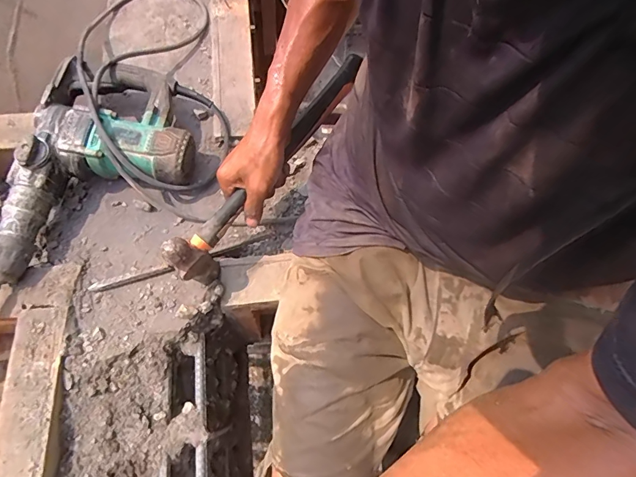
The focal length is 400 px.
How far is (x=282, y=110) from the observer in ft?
1.484

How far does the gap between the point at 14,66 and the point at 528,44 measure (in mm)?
982

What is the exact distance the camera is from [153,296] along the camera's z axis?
0.538 metres

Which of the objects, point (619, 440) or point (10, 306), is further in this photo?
point (10, 306)

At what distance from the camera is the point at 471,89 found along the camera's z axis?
0.808 ft

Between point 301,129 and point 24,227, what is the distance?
0.389m

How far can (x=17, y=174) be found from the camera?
1.670 ft

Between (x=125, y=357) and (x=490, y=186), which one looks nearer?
(x=490, y=186)

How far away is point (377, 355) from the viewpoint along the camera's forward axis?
0.434 m

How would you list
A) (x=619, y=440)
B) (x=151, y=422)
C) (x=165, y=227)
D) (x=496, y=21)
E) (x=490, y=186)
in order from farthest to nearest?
1. (x=165, y=227)
2. (x=151, y=422)
3. (x=490, y=186)
4. (x=619, y=440)
5. (x=496, y=21)

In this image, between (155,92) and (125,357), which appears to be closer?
(125,357)

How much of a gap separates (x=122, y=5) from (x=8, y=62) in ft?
0.941

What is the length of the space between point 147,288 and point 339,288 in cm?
28.0

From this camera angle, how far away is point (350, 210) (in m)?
0.443

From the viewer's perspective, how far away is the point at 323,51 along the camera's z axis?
455 mm

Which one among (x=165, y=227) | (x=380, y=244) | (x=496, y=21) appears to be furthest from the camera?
(x=165, y=227)

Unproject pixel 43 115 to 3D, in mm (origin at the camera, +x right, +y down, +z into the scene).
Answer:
(-396, -178, 546)

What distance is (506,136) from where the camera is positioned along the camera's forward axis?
24.5 centimetres

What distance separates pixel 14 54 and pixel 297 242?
80.5cm

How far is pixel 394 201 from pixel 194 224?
1.050 ft

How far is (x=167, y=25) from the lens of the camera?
724 millimetres

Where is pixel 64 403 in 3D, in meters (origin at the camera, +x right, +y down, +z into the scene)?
(-0.319, 0.208, 0.479)

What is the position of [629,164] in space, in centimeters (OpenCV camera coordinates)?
(15.7, -3.8, 22.3)
